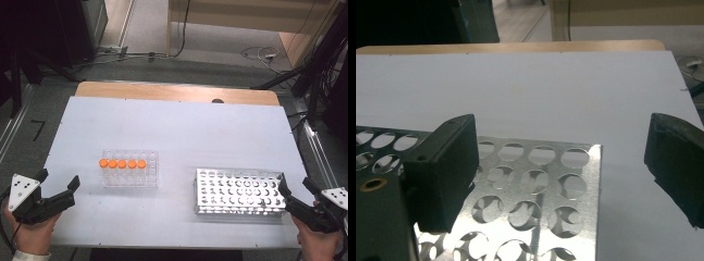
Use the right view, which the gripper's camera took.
> the metal rack at (532, 184) or the spot at (639, 209) nearer to camera
The closer one is the metal rack at (532, 184).
> camera to the spot at (693, 135) distance pls
Measure in inches.
About 3.0 inches from the camera.
> Could you estimate how far the spot at (626, 20) is from the camera? Measure in inches.
55.0 inches from the camera.
> How far is the metal rack at (532, 184) to the spot at (639, 209)? Measure in inches.
I'd say 4.6 inches.
> Compute the depth of the spot at (426, 175) in camera coordinates. Measure in inches.
About 2.7 inches from the camera.
